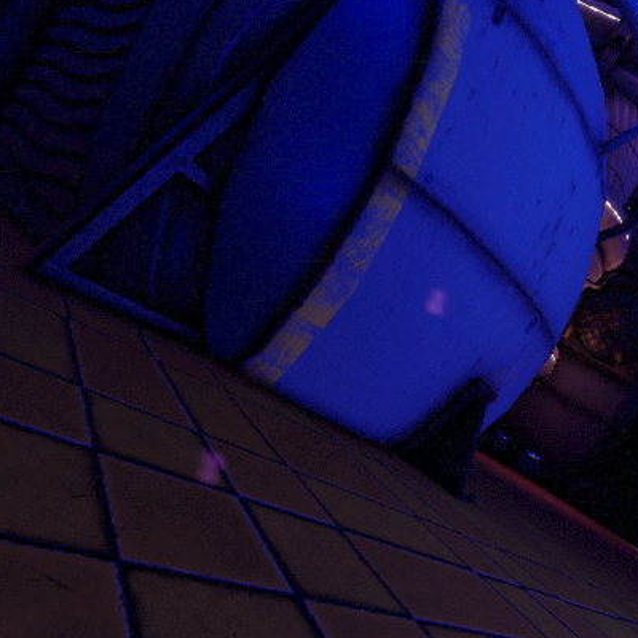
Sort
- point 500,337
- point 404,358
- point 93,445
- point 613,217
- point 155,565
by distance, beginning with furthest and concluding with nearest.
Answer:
point 613,217 > point 500,337 > point 404,358 > point 93,445 > point 155,565

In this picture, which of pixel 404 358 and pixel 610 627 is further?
pixel 404 358

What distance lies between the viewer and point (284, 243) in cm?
345

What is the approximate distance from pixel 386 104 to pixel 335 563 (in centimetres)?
295

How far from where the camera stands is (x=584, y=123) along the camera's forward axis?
4339mm

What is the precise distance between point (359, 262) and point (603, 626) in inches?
103

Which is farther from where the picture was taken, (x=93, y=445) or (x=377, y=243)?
(x=377, y=243)

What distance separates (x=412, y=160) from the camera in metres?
3.47

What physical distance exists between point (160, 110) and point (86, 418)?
2.54 m

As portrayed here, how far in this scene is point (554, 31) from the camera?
4146 millimetres

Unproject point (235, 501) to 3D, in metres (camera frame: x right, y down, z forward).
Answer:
(-0.24, 0.54, 1.46)

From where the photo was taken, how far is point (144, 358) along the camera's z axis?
2.53m

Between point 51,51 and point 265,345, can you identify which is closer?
point 265,345

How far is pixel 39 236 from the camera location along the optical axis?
4.15m

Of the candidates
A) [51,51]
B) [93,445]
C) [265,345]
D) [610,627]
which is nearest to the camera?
[93,445]

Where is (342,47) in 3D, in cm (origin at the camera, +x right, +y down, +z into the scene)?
(16, -168, 341)

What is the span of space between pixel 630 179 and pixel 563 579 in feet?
60.8

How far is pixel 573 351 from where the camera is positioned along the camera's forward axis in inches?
900

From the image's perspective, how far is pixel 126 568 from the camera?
90 centimetres

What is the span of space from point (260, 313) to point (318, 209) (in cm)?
80

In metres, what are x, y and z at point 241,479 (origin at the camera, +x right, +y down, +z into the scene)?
(-0.26, 0.54, 1.67)

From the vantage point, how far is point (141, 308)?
334cm

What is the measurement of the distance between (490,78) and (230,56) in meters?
1.75
